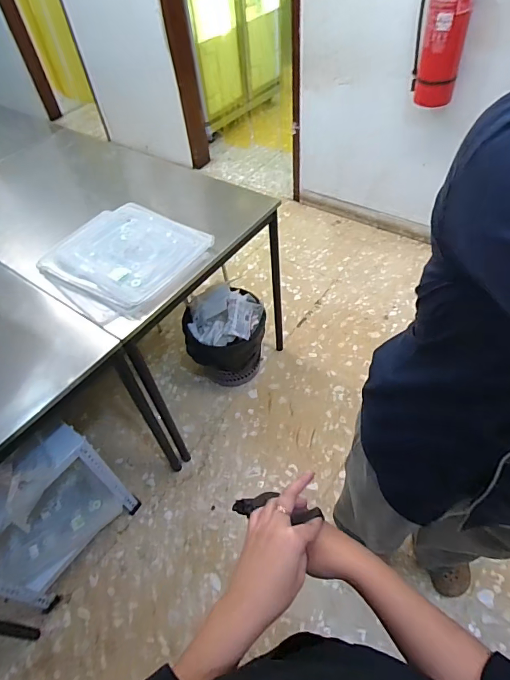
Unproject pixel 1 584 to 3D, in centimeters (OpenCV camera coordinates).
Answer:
(-70.4, 67.9, 113.9)

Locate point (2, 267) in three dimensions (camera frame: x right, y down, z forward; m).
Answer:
(-0.685, -0.196, 1.113)

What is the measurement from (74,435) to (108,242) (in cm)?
54.0

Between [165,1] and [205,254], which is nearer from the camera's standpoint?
[205,254]

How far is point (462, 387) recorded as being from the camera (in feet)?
1.614

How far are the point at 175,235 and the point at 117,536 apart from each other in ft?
3.234

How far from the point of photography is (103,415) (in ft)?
5.502

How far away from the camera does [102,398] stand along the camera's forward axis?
5.550 feet

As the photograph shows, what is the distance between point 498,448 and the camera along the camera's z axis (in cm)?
48.5

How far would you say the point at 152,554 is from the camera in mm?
1347

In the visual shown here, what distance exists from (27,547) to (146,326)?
2.489ft

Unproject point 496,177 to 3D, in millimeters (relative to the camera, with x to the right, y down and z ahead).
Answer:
(189, -128, 322)

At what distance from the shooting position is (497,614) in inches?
46.05

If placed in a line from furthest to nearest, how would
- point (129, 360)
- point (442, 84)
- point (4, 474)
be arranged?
1. point (442, 84)
2. point (129, 360)
3. point (4, 474)

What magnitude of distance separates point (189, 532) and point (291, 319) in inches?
39.96

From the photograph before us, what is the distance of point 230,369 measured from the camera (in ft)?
5.374

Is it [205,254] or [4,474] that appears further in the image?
[205,254]

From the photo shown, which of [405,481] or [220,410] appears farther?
[220,410]

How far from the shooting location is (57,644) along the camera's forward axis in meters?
1.165

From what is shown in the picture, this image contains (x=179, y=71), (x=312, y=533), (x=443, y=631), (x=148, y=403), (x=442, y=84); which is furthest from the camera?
(x=179, y=71)

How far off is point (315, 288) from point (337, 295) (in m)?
0.116

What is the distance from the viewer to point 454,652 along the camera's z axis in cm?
35.6

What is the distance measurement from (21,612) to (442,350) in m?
1.370
